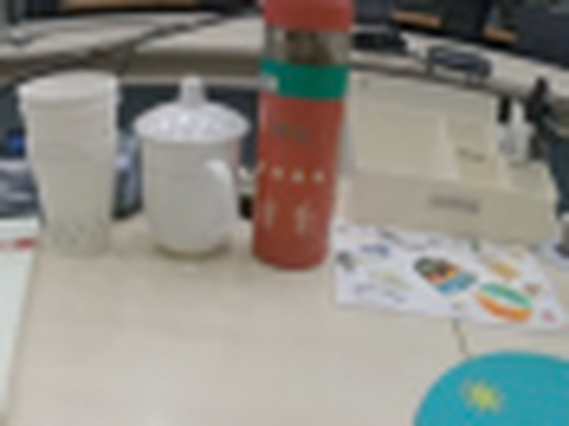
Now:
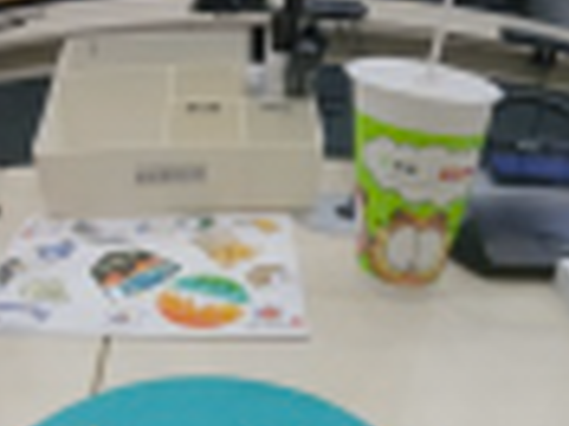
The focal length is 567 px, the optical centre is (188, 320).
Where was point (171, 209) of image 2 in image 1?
[449, 230]
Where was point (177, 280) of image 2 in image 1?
[480, 285]
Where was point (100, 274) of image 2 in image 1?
[424, 272]
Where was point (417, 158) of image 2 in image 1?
out of view
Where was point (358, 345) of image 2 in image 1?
out of view
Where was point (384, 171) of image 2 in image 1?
out of view
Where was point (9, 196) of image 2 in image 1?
hidden
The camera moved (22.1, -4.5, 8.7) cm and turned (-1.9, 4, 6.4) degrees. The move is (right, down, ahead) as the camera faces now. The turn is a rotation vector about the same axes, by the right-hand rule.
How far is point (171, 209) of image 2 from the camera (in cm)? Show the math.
Same point in image 1: (449, 230)
Lens distortion: too large to triangulate
Estimated depth ≈ 43.7 cm
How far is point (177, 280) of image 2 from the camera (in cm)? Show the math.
Same point in image 1: (480, 285)
Lens distortion: too large to triangulate
Estimated depth ≈ 36.8 cm
